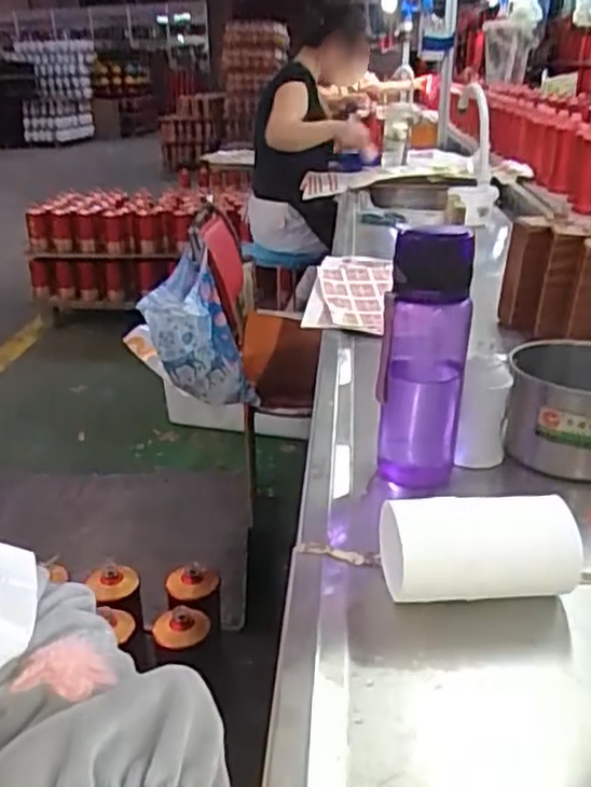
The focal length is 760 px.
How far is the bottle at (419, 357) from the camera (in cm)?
67.2
